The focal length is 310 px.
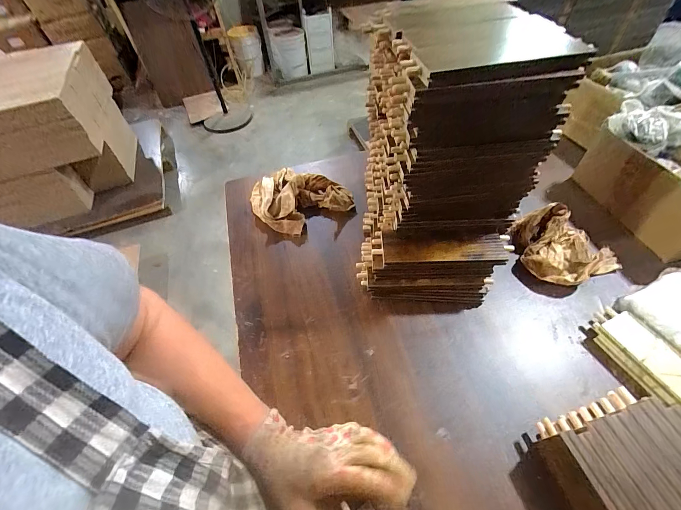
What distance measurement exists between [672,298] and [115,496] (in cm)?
62.5

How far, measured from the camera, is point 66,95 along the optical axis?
1504 millimetres

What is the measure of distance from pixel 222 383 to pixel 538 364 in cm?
42.2

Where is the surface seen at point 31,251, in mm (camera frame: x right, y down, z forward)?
(-204, -2, 203)

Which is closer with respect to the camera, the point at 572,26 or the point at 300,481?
the point at 300,481

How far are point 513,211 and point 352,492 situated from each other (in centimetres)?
41.5

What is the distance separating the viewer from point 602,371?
41.4cm

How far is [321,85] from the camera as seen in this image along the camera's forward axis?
2531 millimetres

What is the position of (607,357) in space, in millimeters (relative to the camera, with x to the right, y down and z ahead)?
(366, 141, 421)

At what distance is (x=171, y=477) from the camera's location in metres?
0.184

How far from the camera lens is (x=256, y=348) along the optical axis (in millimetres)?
469

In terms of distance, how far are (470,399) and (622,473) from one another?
0.152 metres

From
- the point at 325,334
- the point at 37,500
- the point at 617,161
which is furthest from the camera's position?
the point at 617,161

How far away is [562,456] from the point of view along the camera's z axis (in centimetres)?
32.3

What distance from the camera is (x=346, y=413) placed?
1.343ft

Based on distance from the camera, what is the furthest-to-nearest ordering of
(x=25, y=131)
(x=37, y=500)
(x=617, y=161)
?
(x=25, y=131), (x=617, y=161), (x=37, y=500)

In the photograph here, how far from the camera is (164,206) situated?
1878mm

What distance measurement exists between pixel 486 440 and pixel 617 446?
0.414ft

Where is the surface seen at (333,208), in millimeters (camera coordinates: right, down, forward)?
(-15, -94, 630)

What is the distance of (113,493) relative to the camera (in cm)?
15.6

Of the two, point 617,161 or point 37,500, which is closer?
point 37,500

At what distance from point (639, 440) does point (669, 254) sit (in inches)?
13.26

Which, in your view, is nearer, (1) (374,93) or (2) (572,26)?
(1) (374,93)
